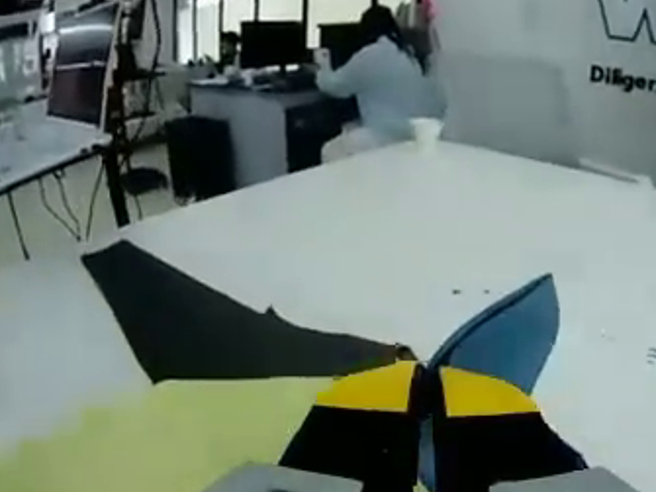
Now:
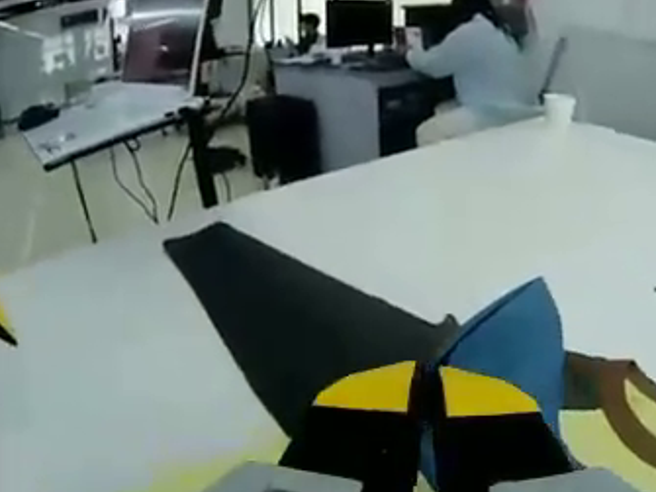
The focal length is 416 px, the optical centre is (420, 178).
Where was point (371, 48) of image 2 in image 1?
[283, 68]
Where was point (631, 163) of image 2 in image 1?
[486, 181]
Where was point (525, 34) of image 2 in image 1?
[429, 54]
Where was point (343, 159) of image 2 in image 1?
[253, 176]
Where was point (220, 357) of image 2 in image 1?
[118, 338]
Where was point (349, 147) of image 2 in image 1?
[259, 165]
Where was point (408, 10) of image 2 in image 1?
[323, 29]
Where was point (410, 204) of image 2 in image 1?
[272, 224]
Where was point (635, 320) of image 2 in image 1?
[426, 316]
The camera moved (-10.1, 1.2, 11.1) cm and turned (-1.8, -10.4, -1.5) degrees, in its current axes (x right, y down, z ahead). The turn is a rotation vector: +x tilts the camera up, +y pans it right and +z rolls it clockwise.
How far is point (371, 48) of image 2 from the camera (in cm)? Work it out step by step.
Match in image 1: (283, 68)
Lens distortion: too large to triangulate
Estimated depth ≈ 285.4 cm
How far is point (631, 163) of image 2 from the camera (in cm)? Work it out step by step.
Match in image 1: (486, 181)
Lens distortion: too large to triangulate
Estimated depth ≈ 68.3 cm
